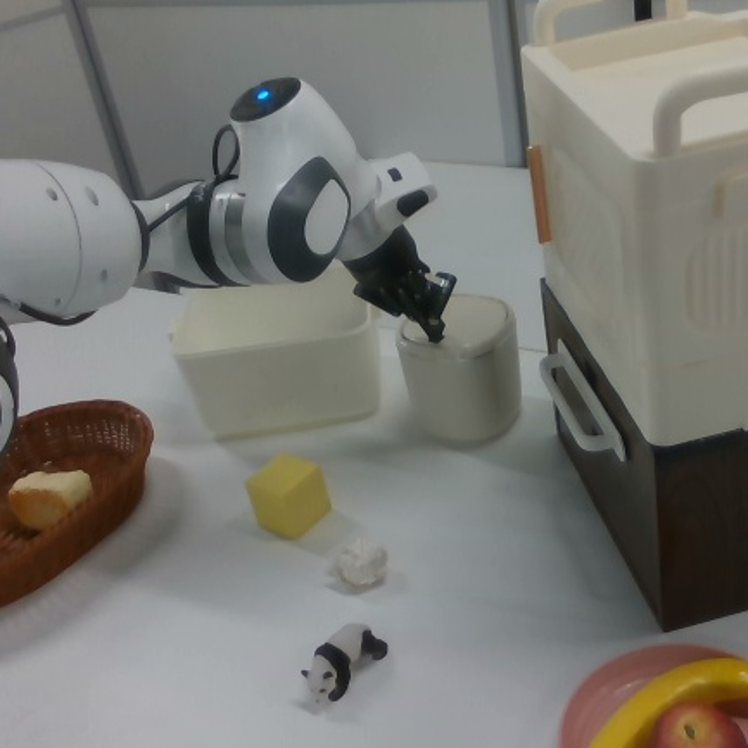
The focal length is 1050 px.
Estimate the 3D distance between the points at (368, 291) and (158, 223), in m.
0.281
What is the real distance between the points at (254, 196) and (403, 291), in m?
0.239
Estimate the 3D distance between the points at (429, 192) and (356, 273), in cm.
11.5
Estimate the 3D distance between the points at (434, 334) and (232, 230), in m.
0.328
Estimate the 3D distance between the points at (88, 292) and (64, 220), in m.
0.053
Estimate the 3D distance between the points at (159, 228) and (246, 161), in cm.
9.8
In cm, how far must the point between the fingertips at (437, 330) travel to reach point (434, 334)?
1.6
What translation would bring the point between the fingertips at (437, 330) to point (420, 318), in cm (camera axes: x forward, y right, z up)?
-3.9, -1.7, 1.1
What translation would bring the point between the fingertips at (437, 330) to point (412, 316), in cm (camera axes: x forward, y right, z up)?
-3.5, -2.7, 1.3
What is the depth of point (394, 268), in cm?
106.1
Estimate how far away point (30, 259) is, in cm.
66.2
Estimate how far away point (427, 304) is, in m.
1.150
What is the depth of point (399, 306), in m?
1.137
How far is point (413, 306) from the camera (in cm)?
112.6
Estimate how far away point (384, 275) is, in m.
1.061
